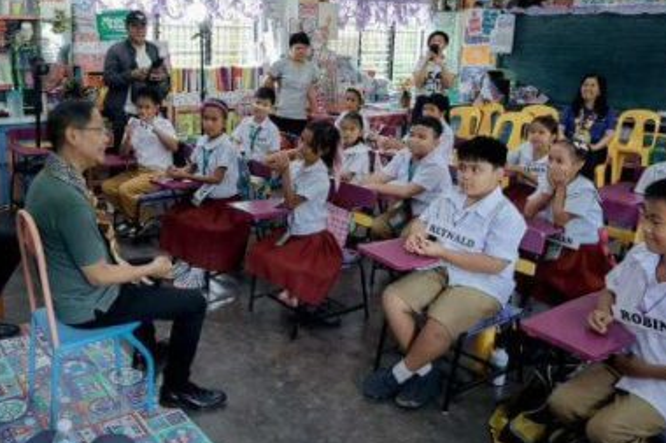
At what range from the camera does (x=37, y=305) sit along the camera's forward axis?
2.70 meters

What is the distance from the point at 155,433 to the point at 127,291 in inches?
24.6

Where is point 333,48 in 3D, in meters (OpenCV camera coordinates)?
(-0.03, -2.53, 9.03)

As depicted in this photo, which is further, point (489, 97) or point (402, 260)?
point (489, 97)

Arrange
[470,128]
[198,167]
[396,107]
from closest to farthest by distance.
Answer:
[198,167], [470,128], [396,107]

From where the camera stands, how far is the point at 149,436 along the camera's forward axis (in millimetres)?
2656

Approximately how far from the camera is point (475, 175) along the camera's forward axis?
308cm

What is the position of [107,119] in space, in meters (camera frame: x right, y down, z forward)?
(-2.13, -0.96, 5.55)

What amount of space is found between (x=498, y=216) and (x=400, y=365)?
840 millimetres

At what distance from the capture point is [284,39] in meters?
8.05

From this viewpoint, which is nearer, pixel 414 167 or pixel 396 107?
pixel 414 167

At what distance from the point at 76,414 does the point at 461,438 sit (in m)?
1.72

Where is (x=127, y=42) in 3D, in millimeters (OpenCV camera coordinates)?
(-1950, -1695, 5545)

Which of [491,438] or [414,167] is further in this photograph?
[414,167]

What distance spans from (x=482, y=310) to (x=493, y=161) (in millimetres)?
685

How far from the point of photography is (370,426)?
298cm

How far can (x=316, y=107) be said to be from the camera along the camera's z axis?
6.60m

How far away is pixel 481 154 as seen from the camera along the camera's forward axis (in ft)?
10.1

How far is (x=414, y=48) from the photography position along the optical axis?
10519mm

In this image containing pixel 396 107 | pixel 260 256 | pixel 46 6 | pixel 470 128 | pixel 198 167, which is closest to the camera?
pixel 260 256

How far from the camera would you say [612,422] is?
246cm

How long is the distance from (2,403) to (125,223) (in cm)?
260

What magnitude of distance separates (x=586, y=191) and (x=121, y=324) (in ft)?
8.50
